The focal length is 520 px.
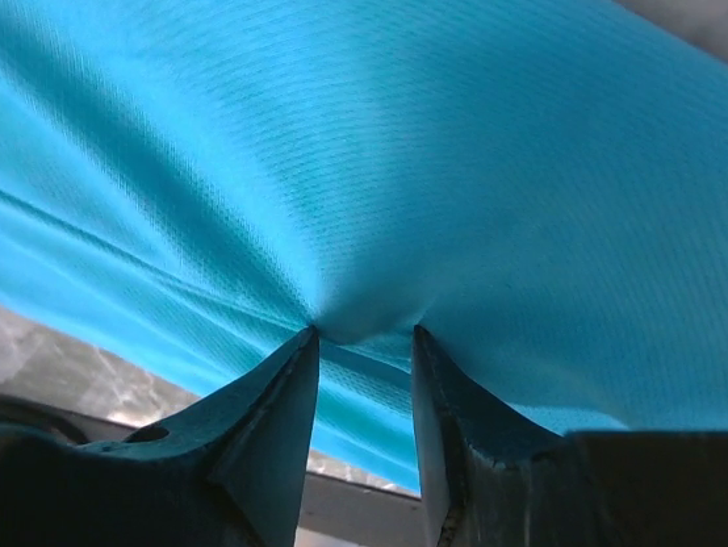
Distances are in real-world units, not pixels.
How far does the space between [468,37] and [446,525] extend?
0.075 meters

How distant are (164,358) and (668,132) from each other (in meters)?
0.199

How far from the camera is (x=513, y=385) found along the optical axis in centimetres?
14.3

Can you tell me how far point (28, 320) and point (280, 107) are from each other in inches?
9.31

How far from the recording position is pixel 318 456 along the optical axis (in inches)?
10.70

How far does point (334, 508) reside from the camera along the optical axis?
33.1 cm

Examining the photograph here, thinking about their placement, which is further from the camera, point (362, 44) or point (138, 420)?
point (138, 420)

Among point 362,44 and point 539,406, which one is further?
point 539,406

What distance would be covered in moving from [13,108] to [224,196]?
63 millimetres

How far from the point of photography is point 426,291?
5.09 inches

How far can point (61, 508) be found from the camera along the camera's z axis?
4.0cm

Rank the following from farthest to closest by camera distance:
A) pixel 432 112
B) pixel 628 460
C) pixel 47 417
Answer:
pixel 47 417
pixel 432 112
pixel 628 460

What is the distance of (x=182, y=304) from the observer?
182mm

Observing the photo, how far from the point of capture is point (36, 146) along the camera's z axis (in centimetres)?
15.2

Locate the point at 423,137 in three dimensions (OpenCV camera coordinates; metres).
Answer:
(0.012, -0.026, 0.100)

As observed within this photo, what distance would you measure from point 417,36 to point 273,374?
0.070m

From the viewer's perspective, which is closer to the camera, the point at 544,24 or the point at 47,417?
the point at 544,24

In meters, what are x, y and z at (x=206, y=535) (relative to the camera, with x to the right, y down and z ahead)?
(-0.019, 0.032, 0.063)

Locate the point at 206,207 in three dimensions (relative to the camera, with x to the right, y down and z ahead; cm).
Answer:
(-4.3, -1.8, 14.2)

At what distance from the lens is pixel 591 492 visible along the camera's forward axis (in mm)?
31

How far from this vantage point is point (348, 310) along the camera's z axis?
14.3 cm

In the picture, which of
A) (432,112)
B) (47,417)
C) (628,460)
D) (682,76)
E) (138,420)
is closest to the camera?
(628,460)

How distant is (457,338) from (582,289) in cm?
3.8
